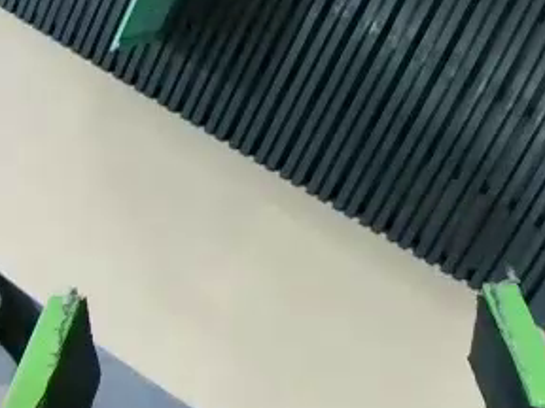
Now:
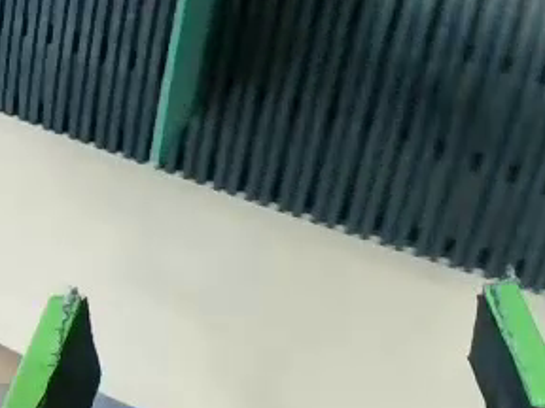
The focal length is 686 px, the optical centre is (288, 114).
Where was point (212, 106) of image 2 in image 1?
[174, 37]
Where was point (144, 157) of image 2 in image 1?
[109, 67]
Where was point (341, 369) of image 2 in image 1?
[227, 295]
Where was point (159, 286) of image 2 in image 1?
[91, 189]
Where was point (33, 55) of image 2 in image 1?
out of view
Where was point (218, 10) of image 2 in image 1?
out of view
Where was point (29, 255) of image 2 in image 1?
out of view
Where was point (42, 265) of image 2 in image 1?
out of view
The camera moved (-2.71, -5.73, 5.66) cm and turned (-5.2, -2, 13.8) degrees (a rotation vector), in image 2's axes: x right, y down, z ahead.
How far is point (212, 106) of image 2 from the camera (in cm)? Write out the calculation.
In image 1: (174, 37)
Lens distortion: small
Corrected for the turn = (174, 37) rotated by (5.2, 2, -13.8) degrees = (174, 1)
Shift in y = 1 - 106 = -105 px
Pixels from centre = 1 - 114 = -113 px
Depth = (focal length * move down - pixels from centre * move ahead) / shift = (686 * (-5.73) - (-113) * 5.66) / (-105) = (-3930.78 - (-639.58)) / (-105) = -3291.2 / (-105) = 31.3 cm
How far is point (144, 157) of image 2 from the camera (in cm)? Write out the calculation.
In image 1: (109, 67)
Lens distortion: small
Corrected for the turn = (109, 67) rotated by (5.2, 2, -13.8) degrees = (119, 47)
Shift in y = 47 - 157 = -110 px
Pixels from centre = 47 - 114 = -67 px
Depth = (focal length * move down - pixels from centre * move ahead) / shift = (686 * (-5.73) - (-67) * 5.66) / (-110) = (-3930.78 - (-379.22)) / (-110) = -3551.56 / (-110) = 32.3 cm
